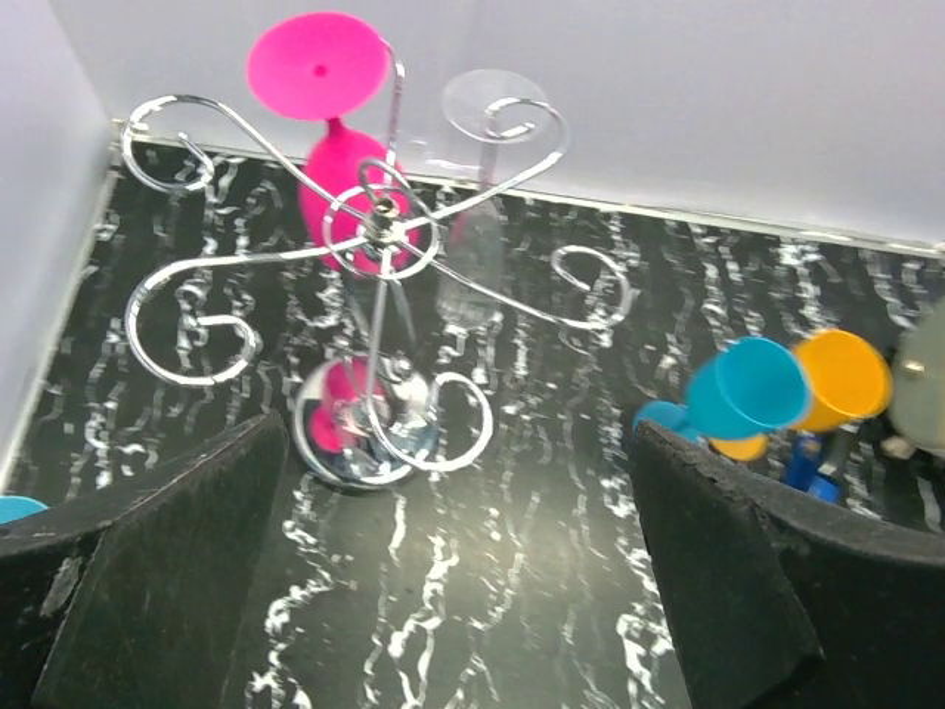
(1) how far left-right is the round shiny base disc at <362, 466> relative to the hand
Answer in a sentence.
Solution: For the fingers to line up with the round shiny base disc at <362, 466>, the hand should shift 0.092 meters to the left.
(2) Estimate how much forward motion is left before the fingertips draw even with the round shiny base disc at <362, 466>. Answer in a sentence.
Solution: The approach-axis offset between the TCP and the round shiny base disc at <362, 466> is 0.189 meters.
